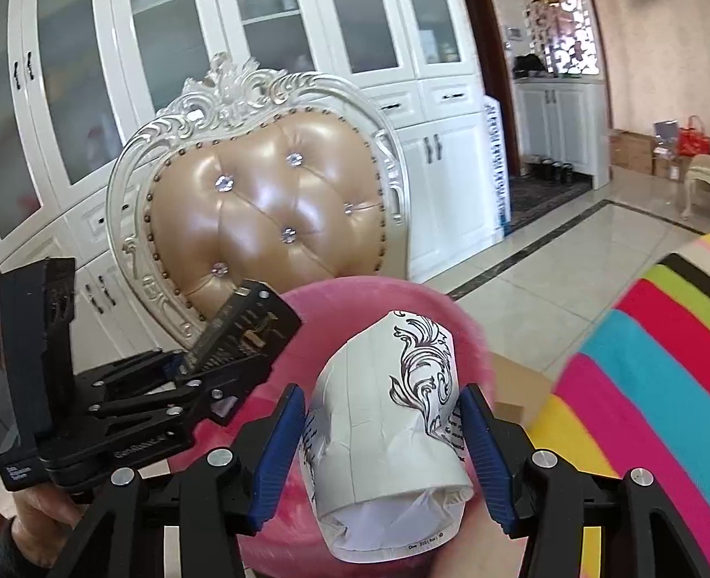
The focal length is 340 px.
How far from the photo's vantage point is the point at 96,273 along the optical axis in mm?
1018

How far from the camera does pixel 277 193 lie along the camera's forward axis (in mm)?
528

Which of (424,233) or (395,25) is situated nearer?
(395,25)

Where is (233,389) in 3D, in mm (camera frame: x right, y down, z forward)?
(-62, 49, 161)

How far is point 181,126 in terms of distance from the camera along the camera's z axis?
0.476 metres

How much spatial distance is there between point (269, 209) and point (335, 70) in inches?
38.96

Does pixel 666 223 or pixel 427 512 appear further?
pixel 666 223

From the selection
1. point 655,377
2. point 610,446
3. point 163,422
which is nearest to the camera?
point 163,422

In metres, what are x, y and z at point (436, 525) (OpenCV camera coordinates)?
(0.027, 0.080, 0.095)

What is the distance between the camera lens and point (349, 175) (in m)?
0.589

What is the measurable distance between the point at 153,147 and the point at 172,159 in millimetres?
41

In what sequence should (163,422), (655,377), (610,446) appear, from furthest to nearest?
1. (655,377)
2. (610,446)
3. (163,422)

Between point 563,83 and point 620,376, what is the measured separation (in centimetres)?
307.0

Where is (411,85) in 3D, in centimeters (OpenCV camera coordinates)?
(23.5, -91.2, 133.8)

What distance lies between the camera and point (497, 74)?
2493mm

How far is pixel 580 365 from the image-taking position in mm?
212

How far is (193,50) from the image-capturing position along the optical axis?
0.907 meters

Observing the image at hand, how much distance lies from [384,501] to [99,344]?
1.462 metres

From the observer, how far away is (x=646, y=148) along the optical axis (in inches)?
93.81

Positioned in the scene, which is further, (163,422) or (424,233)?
(424,233)

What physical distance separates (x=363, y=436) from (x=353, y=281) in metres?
0.223

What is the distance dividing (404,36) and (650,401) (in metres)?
1.612

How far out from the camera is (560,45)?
6.946 ft
